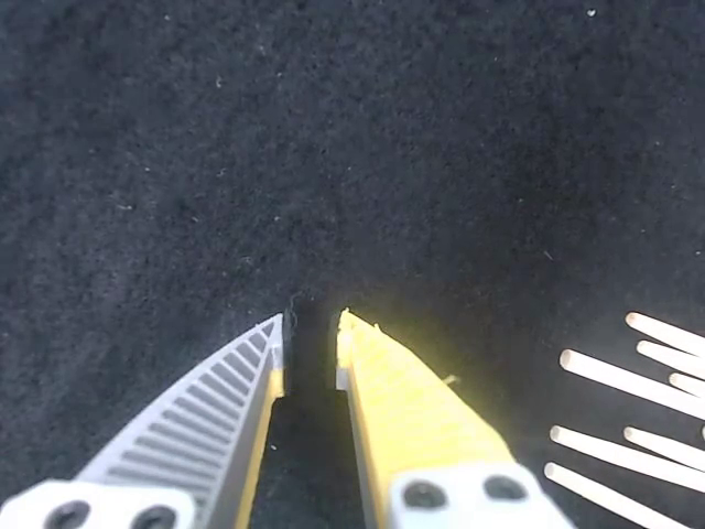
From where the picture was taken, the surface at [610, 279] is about 14.4 cm away.
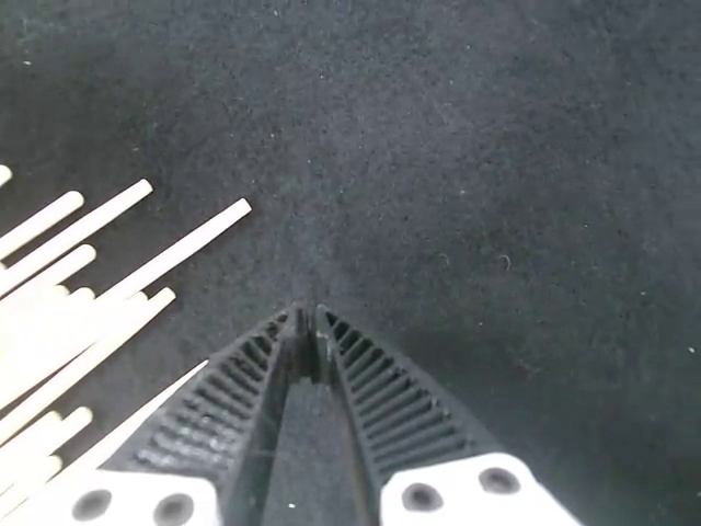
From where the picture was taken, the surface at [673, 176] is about 14.6 cm away.
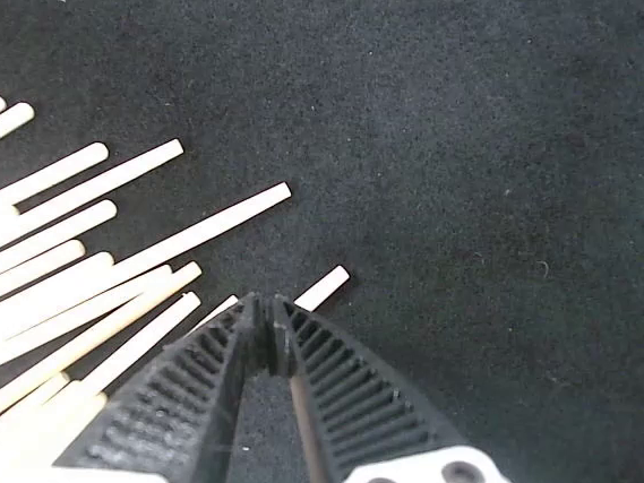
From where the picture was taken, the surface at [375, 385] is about 9.7 cm away.
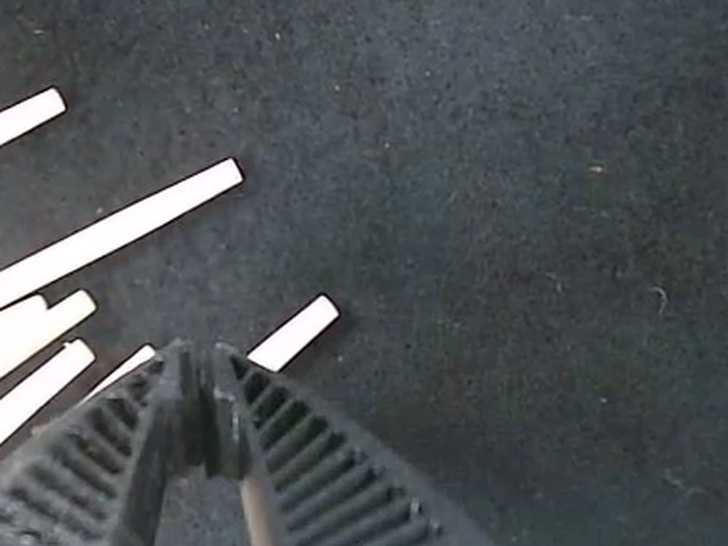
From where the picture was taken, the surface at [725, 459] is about 15.2 cm away.
